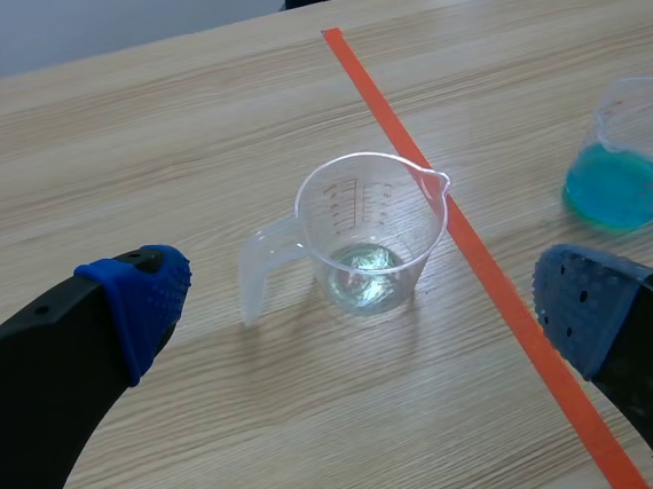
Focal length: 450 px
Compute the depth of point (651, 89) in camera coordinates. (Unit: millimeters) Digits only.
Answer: 339
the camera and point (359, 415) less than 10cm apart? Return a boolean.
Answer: false
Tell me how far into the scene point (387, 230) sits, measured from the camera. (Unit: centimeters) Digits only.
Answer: 35.3
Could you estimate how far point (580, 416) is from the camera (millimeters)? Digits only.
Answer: 286
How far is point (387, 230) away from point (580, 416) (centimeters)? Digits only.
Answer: 18.0
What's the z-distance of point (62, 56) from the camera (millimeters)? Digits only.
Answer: 823
